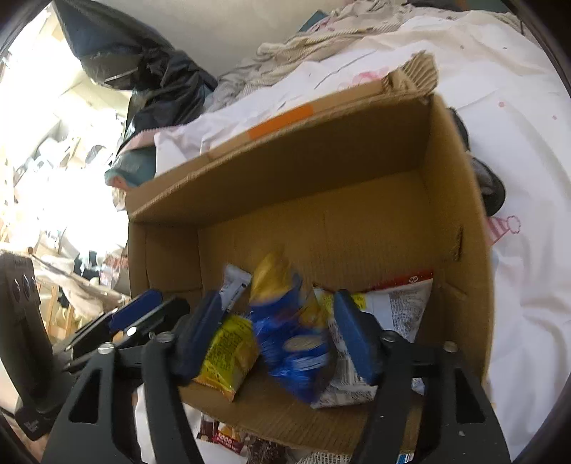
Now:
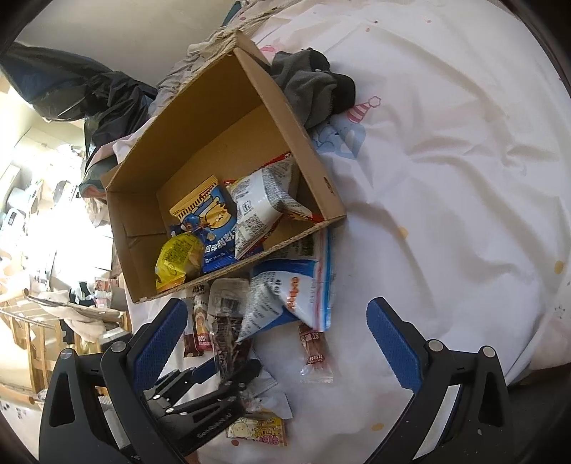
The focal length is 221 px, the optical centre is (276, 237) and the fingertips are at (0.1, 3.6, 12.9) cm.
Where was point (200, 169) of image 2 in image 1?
[275, 233]
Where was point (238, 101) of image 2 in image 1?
[370, 164]
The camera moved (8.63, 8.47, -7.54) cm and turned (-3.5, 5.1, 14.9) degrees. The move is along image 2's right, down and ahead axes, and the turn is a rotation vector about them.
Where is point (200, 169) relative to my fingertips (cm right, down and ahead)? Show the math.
Match in image 1: (275, 233)
Lens distortion: too large to triangulate
Depth ≈ 29.6 cm
Right of the camera ≈ -11.0 cm
Down from the camera ≈ -9.9 cm
From the fingertips = (right, down, depth) - fingertips = (-11.0, -9.9, 29.6) - (0.1, 3.6, 12.9) = (-11.1, -13.5, 16.7) cm
If I closed now, would that point be between the fingertips? no
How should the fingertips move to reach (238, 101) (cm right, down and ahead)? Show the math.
Match in image 1: (370, 164)
Lens distortion: too large to triangulate
Depth ≈ 22.4 cm
Right of the camera ≈ -4.5 cm
Down from the camera ≈ -16.2 cm
From the fingertips = (right, down, depth) - fingertips = (-4.5, -16.2, 22.4) - (0.1, 3.6, 12.9) = (-4.6, -19.8, 9.5) cm
If I closed now, would that point be between the fingertips? no
